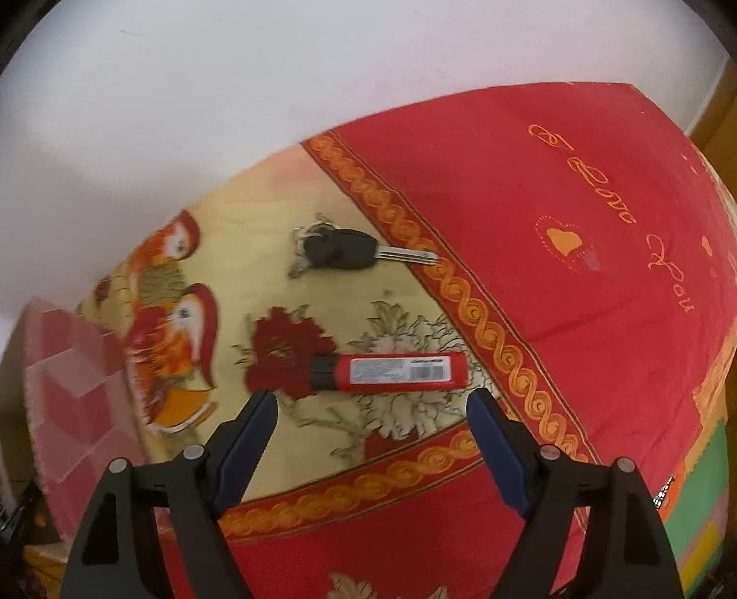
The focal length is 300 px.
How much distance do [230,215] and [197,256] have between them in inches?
1.79

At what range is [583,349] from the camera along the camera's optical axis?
0.504 ft

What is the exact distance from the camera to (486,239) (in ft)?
0.621

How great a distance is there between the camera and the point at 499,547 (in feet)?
0.366

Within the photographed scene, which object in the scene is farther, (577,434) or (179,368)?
(179,368)

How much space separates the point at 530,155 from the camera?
0.714 feet

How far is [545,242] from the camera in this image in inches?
7.24

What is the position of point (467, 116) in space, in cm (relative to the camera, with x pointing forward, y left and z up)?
(24.0, -9.7, 18.2)

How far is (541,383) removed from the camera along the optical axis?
0.149 meters

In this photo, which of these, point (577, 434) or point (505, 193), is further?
point (505, 193)

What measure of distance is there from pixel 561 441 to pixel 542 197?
0.181 meters

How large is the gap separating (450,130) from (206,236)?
239 mm

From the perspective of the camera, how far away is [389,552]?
119 millimetres

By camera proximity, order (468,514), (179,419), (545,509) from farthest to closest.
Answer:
(179,419) → (468,514) → (545,509)

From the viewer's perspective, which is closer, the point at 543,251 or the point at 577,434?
the point at 577,434

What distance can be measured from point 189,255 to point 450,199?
0.720 ft

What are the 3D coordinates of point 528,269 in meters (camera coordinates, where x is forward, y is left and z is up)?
(0.178, -0.107, 0.021)

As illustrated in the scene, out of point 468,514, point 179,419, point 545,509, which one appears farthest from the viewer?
point 179,419

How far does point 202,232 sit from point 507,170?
0.268 m

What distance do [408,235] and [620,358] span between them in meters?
0.178

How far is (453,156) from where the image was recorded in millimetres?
220

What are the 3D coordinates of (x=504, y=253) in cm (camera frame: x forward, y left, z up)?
(18.4, -9.1, 3.2)

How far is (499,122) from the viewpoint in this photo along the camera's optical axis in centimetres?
23.6
